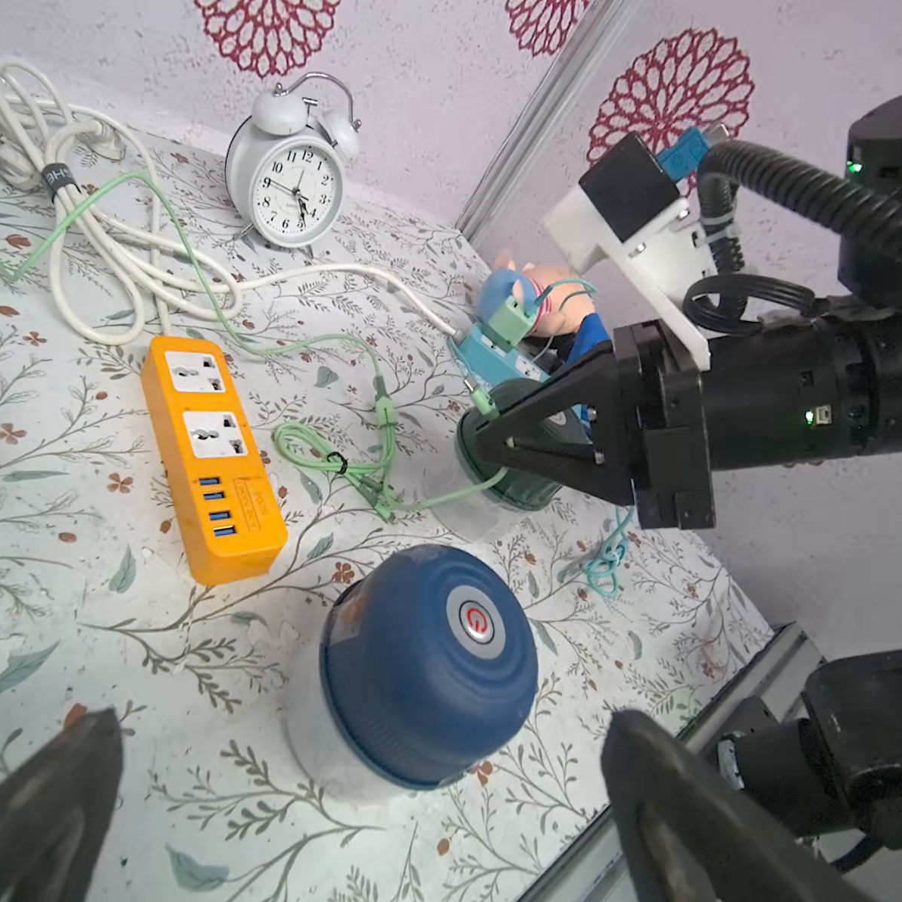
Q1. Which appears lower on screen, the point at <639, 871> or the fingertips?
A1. the point at <639, 871>

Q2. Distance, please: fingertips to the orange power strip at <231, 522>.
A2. 7.7 inches

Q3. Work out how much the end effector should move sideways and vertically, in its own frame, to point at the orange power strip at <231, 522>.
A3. left 3.0 inches and down 2.7 inches

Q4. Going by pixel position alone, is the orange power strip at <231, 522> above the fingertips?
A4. yes

